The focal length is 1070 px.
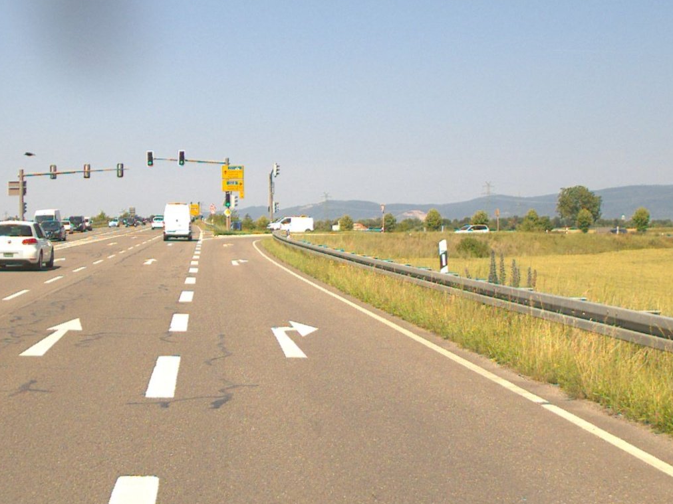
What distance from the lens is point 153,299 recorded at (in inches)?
849

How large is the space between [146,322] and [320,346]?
396 centimetres

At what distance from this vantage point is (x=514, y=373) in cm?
1161

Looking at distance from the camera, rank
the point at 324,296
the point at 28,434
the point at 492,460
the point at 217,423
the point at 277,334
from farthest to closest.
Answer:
1. the point at 324,296
2. the point at 277,334
3. the point at 217,423
4. the point at 28,434
5. the point at 492,460

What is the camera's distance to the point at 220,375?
10972 mm

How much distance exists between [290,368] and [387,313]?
775 cm

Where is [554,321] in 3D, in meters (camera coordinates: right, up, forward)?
(2.28, -0.70, 11.45)

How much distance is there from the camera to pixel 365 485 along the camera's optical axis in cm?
651

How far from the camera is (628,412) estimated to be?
9.16 metres

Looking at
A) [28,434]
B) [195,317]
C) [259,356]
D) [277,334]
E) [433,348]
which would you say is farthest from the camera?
[195,317]

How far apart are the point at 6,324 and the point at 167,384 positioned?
6.70 m

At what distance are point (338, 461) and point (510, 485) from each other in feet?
3.74

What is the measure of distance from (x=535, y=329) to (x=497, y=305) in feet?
8.65

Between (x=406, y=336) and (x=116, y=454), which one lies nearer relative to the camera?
(x=116, y=454)

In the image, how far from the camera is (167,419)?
27.9 ft

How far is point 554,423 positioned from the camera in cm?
864

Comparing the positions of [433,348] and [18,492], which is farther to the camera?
[433,348]

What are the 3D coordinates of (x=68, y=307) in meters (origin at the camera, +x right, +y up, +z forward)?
(-4.88, -0.97, 19.37)

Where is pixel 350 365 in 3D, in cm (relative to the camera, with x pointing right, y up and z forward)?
(16, -120, 1194)

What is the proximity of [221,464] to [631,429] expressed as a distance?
3.43m

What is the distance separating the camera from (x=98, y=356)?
1240 cm

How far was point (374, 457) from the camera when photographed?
730cm

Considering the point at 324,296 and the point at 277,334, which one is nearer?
the point at 277,334
